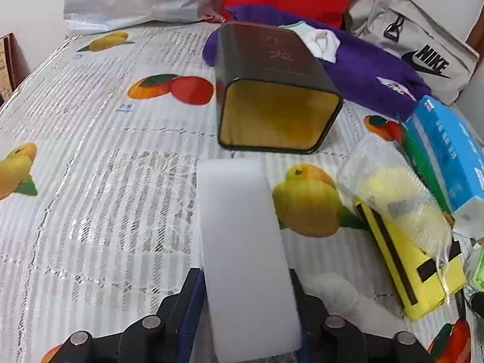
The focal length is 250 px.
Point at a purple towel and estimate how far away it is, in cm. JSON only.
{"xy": [362, 62], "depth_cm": 33.2}
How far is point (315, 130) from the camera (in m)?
0.168
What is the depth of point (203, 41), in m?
0.272
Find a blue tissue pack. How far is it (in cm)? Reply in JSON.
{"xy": [434, 125], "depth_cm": 19.9}
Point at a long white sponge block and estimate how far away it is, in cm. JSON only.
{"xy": [251, 299], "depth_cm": 8.8}
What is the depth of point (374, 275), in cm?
14.6
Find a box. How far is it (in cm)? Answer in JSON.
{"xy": [278, 101], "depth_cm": 14.3}
